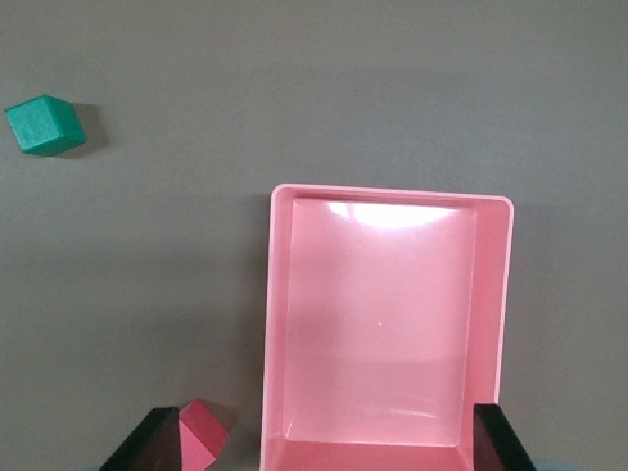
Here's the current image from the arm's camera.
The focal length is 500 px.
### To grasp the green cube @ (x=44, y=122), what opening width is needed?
6.4 cm

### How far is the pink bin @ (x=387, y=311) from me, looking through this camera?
59.2 cm

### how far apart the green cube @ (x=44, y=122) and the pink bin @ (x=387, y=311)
42.9 cm

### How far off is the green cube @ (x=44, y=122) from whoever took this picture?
52.3 cm

